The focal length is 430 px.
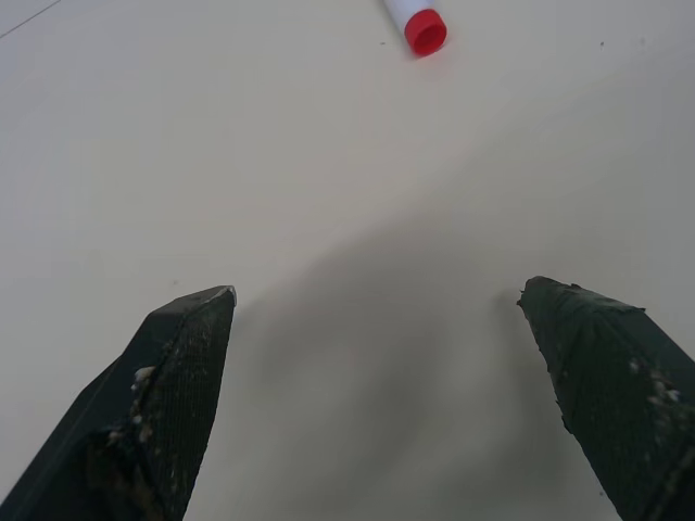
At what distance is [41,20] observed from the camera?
21.4 centimetres

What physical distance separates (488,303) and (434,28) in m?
0.09

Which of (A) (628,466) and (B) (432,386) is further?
(B) (432,386)

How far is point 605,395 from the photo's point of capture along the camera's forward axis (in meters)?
0.07

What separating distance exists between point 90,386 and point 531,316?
0.09m

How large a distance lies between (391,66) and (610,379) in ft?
0.40

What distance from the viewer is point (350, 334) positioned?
0.12m

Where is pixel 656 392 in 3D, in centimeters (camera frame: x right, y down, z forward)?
(4.5, 1.9, 6.1)

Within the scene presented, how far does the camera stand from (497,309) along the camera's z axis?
115 mm

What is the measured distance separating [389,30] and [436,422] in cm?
13.3

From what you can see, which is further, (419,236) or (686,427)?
(419,236)

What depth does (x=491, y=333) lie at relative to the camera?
0.11 meters

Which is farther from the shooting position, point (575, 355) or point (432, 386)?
point (432, 386)

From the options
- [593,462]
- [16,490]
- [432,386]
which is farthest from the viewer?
[432,386]

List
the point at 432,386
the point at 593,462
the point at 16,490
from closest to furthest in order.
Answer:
the point at 16,490 → the point at 593,462 → the point at 432,386

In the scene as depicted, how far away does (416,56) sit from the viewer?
0.15m

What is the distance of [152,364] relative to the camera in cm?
6.3

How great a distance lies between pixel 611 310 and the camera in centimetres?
7.4

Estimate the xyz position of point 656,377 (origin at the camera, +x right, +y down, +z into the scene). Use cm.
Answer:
(4.5, 1.7, 6.1)

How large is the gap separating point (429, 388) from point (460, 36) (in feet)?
0.39

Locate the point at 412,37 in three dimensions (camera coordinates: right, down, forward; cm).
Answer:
(2.1, -7.3, 13.8)

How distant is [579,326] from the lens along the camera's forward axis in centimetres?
7.8

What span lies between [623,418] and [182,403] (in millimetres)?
70
